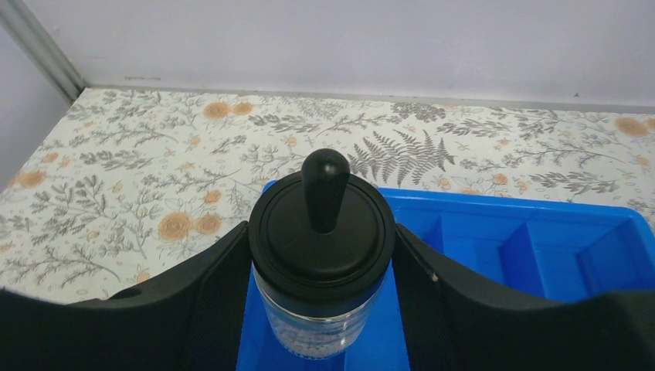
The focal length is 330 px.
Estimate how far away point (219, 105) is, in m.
0.518
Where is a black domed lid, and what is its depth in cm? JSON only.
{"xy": [321, 218], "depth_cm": 12.1}
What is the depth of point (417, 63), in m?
0.496
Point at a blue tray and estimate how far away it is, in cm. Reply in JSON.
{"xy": [567, 251], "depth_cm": 35.7}
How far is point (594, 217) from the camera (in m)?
0.303
